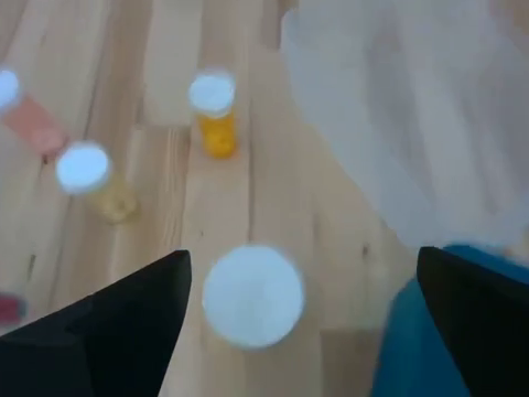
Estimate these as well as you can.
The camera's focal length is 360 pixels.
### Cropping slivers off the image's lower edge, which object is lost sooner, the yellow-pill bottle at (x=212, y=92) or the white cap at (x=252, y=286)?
the white cap

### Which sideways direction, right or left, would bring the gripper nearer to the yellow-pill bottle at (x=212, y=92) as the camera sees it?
left

